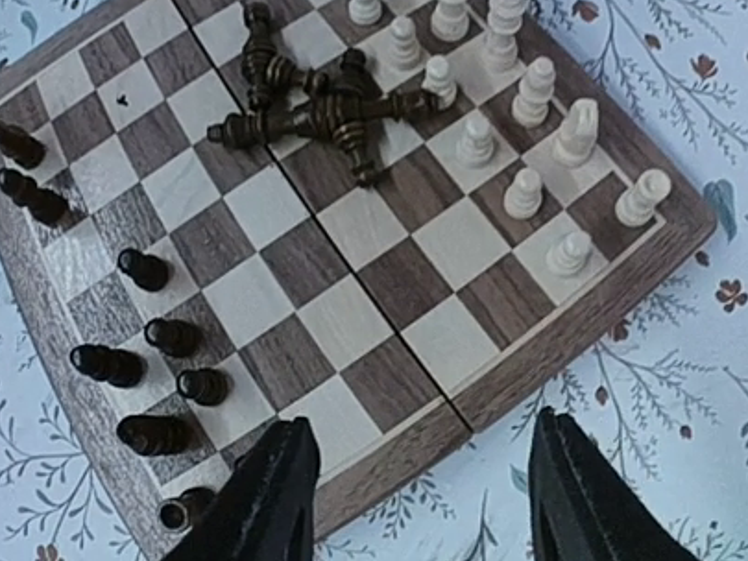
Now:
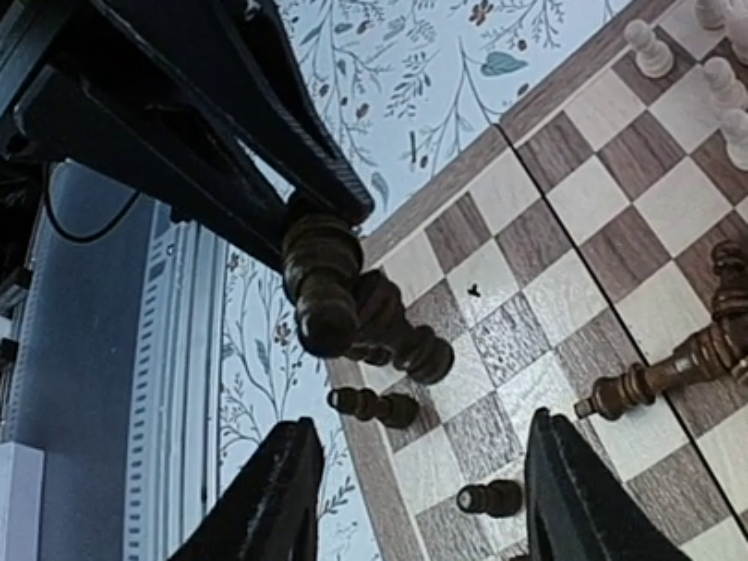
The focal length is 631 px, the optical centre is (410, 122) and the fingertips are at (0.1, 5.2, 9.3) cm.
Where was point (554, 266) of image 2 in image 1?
[196, 81]
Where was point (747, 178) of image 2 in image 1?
[361, 29]
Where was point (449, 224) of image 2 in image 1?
[102, 47]
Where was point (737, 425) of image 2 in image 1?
[349, 202]
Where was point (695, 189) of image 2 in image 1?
[319, 33]
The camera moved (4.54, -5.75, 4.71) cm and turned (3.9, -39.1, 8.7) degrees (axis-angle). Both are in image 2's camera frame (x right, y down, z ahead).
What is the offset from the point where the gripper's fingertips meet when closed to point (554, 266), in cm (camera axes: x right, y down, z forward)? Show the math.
Match in image 1: (196, 81)
Lens distortion: small
Without the rotation = (196, 81) rotated by (-3.9, 39.1, -8.7) degrees = (642, 124)
Shift in y = 124 - 266 = -142 px
Pixels from centre = 124 - 122 = 2 px
Depth = (focal length * move down - pixels from centre * move ahead) / shift = (631 * (-5.75) - 2 * 4.71) / (-142) = (-3628.25 - 9.42) / (-142) = -3637.67 / (-142) = 25.6 cm
Right of the camera ≈ 6.1 cm
Down from the camera ≈ 6.1 cm
From the fingertips = (right, down, depth) - fingertips = (6.1, 6.1, 25.6) - (0.1, 5.2, 9.3) = (6.0, 0.9, 16.3) cm
Would closing now pinch that exact spot? no
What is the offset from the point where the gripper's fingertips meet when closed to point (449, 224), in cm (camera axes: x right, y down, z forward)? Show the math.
Match in image 1: (102, 47)
Lens distortion: large, but it has little effect on this depth
Without the rotation = (102, 47) rotated by (-3.9, 39.1, -8.7) degrees = (552, 107)
Shift in y = 107 - 224 = -117 px
Pixels from centre = 107 - 122 = -15 px
Depth = (focal length * move down - pixels from centre * move ahead) / shift = (631 * (-5.75) - (-15) * 4.71) / (-117) = (-3628.25 - (-70.65)) / (-117) = -3557.6 / (-117) = 30.4 cm
Right of the camera = (x - centre x) * depth / focal length = (449 - 410) * 30.4 / 631 = 1.9 cm
Down from the camera = (y - centre y) * depth / focal length = (224 - 122) * 30.4 / 631 = 4.9 cm
From the fingertips = (right, down, depth) - fingertips = (1.9, 4.9, 30.4) - (0.1, 5.2, 9.3) = (1.8, -0.3, 21.1) cm
Would closing now pinch that exact spot? no
